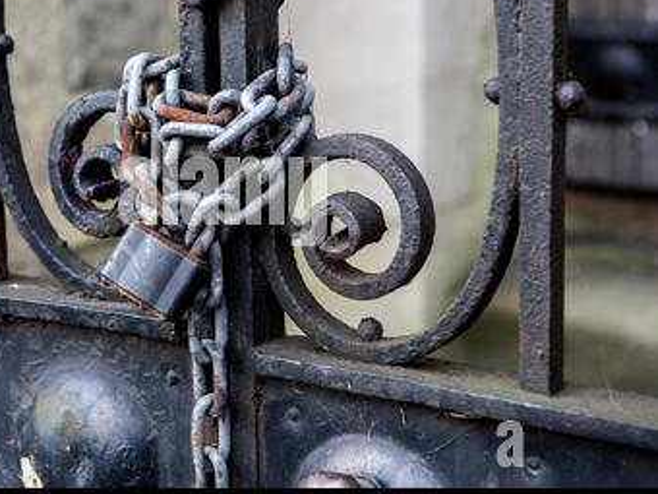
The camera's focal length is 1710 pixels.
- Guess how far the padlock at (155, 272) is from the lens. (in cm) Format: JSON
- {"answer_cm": 112}
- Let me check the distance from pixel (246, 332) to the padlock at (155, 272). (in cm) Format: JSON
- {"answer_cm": 9}
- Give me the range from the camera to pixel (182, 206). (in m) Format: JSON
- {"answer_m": 1.14}
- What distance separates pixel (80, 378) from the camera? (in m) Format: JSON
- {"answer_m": 1.26}
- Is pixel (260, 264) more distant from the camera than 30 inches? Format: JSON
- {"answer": true}
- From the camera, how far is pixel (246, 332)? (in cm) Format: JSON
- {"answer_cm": 118}
